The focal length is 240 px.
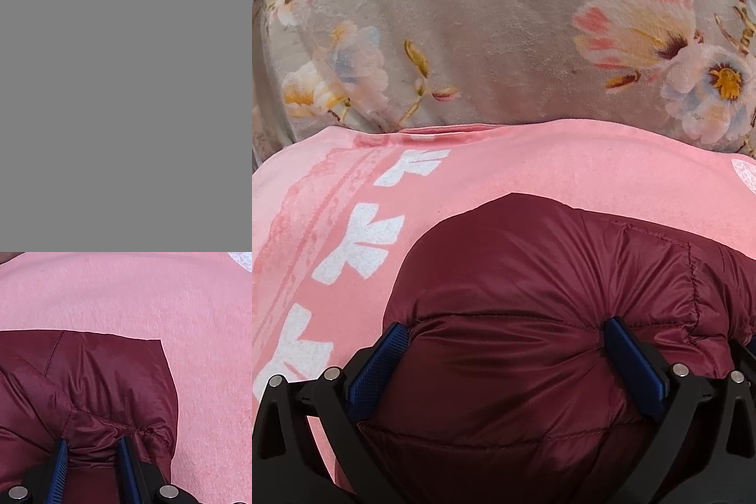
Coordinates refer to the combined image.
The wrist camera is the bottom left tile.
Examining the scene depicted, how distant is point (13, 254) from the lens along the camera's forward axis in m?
0.335

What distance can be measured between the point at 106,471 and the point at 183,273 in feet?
0.777

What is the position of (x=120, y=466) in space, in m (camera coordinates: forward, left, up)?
(0.097, 0.002, -0.037)

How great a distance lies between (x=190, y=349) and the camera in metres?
0.186

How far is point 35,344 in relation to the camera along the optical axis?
0.426 feet

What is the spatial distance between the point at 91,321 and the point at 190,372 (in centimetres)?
9.9

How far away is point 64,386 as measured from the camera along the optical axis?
12.0 cm

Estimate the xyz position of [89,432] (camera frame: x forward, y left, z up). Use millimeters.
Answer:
(111, 17, -26)

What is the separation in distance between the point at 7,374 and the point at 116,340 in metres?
0.064

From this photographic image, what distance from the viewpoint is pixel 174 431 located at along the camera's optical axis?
120 mm

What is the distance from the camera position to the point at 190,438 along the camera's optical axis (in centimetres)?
14.1

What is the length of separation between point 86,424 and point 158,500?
0.053 meters

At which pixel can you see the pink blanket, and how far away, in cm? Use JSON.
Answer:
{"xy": [231, 398], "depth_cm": 15.6}

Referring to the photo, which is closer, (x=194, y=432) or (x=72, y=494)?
(x=72, y=494)

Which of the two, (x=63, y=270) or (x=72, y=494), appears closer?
(x=72, y=494)

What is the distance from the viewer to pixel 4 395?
0.350 feet

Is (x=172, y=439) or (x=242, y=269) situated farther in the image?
(x=242, y=269)

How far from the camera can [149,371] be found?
129 millimetres
